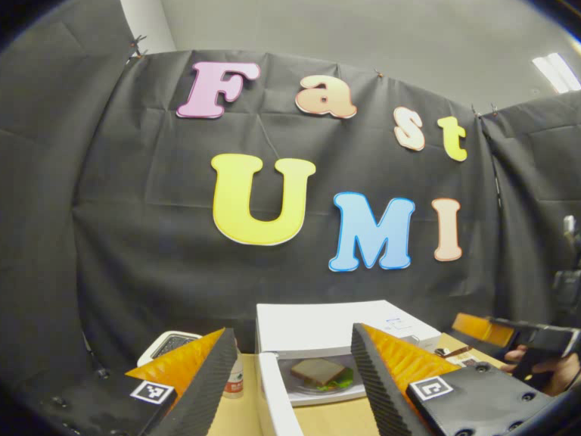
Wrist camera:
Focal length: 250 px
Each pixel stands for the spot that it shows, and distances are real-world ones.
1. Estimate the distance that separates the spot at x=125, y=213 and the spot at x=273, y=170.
My estimate is 53.2 centimetres.
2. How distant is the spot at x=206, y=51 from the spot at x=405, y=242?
Roughly 131.8 centimetres in a straight line.
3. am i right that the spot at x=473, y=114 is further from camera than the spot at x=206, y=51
Yes
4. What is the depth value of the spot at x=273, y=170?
That's 81.4 centimetres.
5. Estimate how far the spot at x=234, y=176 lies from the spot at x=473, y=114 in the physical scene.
~153.0 centimetres
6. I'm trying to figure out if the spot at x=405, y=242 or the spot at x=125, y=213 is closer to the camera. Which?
Closer: the spot at x=125, y=213
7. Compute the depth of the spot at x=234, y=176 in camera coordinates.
I'd say 76.9 centimetres.
